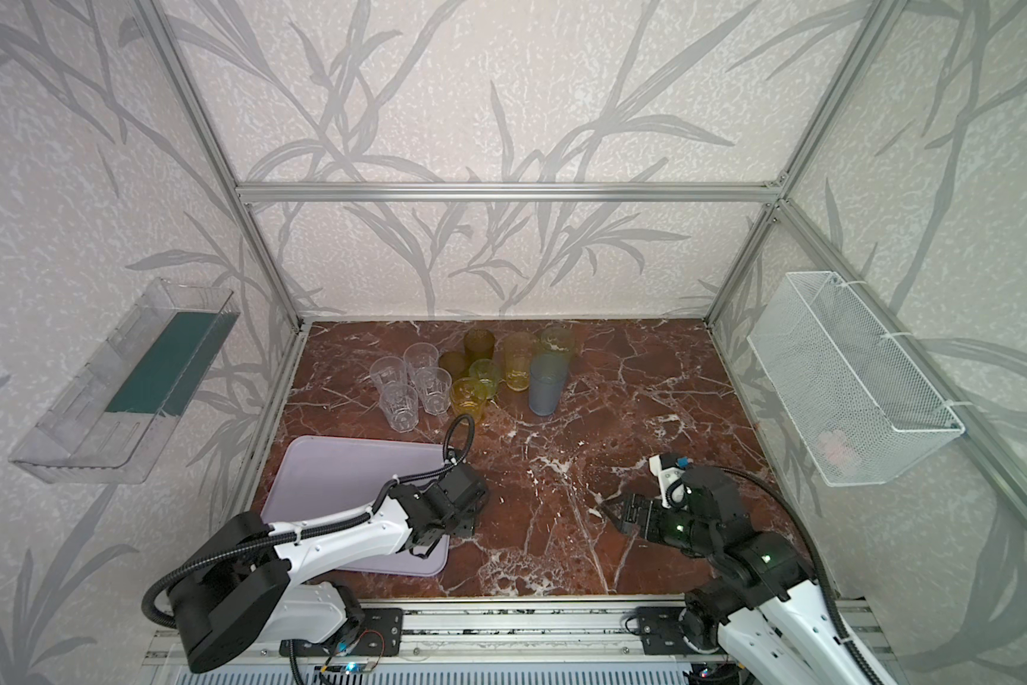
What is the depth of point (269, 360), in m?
1.163
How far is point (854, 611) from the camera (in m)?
0.788
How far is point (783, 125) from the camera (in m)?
0.883
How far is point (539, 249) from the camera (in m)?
1.114
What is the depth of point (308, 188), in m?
0.964
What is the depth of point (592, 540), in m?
0.856
